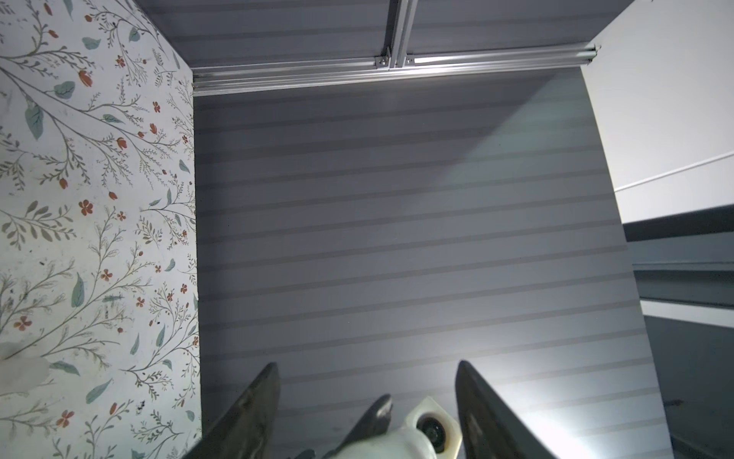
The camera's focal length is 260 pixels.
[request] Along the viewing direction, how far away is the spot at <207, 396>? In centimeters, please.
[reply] around 50.7 cm
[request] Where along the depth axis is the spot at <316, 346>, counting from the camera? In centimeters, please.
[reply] around 52.8 cm
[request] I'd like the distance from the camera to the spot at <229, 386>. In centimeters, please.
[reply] around 51.3 cm
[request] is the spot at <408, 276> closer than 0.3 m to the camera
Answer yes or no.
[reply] no
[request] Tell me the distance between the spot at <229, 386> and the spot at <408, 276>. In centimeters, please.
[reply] around 41.5 cm
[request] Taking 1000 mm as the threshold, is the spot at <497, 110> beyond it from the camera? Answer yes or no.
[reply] no
